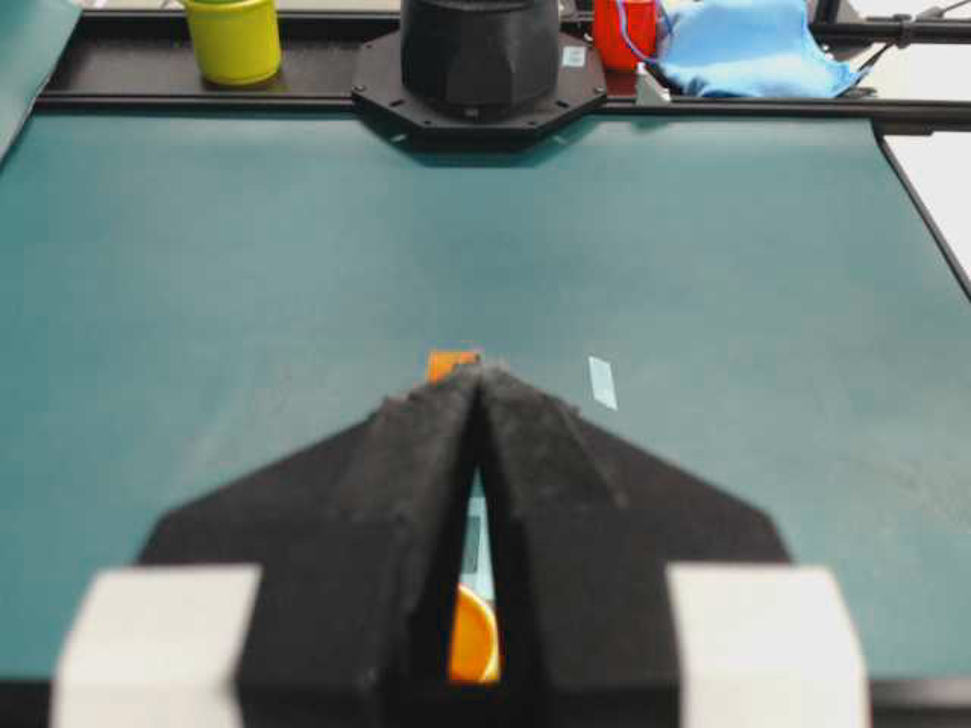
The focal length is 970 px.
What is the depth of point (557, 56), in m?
0.82
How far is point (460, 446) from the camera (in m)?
0.10
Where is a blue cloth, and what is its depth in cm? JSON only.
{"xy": [744, 46], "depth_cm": 89.6}
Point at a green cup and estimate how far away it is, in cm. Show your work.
Pixel: (235, 37)
Edge pixels: (191, 43), (279, 43)
Size in pixels = 279 - 191 = 88 px
Physical size ~ 7.6 cm
Depth = focal length * physical size / size in pixels = 970 * 7.6 / 88 = 83.8 cm
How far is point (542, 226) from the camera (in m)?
0.69
